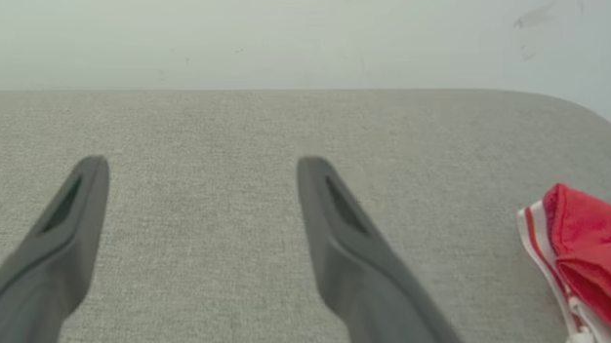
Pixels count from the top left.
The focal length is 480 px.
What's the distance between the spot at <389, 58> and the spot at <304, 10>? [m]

0.132

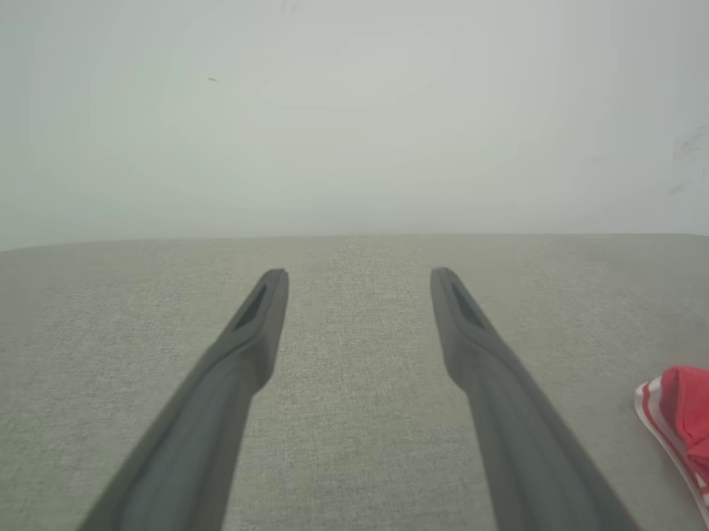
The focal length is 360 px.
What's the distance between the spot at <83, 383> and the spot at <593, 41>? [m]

0.736

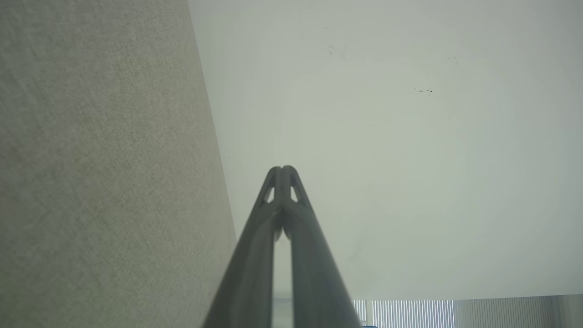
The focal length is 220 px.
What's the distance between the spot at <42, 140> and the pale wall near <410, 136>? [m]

0.644

